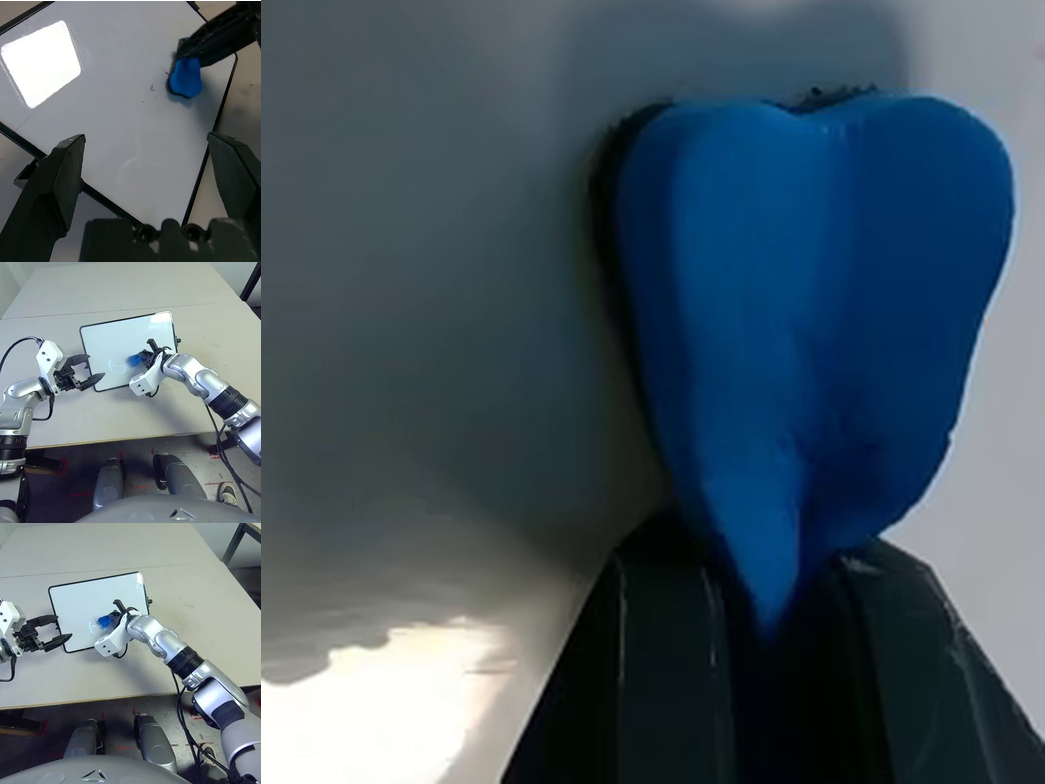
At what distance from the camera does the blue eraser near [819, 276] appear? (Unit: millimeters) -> I'd estimate 109 millimetres.
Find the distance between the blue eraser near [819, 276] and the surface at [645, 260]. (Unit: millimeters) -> 15 millimetres or so.
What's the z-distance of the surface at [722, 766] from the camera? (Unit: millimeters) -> Its depth is about 89 millimetres.
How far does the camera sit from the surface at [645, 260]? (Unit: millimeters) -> I'd estimate 105 millimetres.
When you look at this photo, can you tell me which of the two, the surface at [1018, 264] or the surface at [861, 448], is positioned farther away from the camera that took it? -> The surface at [1018, 264].
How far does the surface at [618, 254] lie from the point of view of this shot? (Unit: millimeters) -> 122 millimetres from the camera.
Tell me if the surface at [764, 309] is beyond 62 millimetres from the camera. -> yes
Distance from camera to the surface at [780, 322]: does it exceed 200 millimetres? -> no
